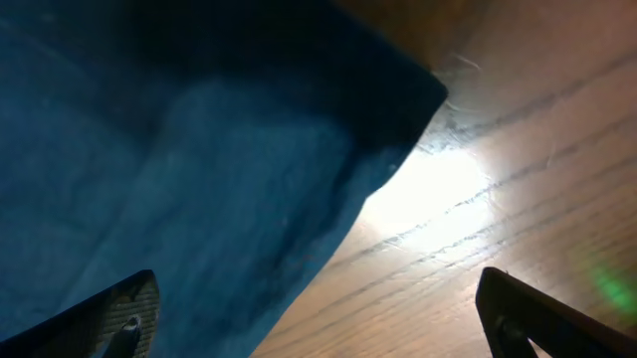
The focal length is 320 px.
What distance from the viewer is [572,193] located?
0.13 m

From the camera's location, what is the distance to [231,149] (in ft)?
0.44

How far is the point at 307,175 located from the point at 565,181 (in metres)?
0.10

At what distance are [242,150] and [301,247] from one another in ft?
0.18

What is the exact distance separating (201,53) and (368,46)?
0.06 meters

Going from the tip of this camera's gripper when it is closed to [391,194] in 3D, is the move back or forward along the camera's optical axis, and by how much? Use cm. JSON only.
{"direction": "forward", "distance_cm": 4.2}

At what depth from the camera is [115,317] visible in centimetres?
7.7

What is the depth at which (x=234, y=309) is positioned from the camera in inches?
7.01

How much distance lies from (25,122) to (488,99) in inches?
7.32

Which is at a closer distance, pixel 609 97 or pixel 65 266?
pixel 609 97

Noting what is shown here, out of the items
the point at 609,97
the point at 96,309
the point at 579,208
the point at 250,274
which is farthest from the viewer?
the point at 250,274

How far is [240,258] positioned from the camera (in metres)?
0.16

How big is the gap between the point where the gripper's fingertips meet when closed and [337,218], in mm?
53

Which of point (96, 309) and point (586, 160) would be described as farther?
point (586, 160)

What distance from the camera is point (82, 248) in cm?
16.7

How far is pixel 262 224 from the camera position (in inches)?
5.88

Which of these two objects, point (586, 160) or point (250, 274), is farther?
point (250, 274)

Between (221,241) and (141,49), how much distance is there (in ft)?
0.29

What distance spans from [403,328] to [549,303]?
4.71 inches

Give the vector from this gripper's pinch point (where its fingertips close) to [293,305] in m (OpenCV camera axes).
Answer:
(-0.012, 0.035, 0.081)

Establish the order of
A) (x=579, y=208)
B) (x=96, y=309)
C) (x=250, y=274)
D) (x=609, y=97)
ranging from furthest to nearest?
(x=250, y=274), (x=579, y=208), (x=609, y=97), (x=96, y=309)

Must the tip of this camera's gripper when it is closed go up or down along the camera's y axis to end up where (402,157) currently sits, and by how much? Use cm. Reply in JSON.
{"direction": "up", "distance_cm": 4.3}

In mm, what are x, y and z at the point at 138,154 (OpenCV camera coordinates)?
(-76, -10, 139)

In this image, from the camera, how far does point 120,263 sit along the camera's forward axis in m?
0.17

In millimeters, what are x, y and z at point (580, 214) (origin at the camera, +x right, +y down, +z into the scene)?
(110, 15, 133)

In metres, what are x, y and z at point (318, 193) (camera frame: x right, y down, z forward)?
(0.001, 0.007, 0.139)

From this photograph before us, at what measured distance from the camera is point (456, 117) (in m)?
0.12
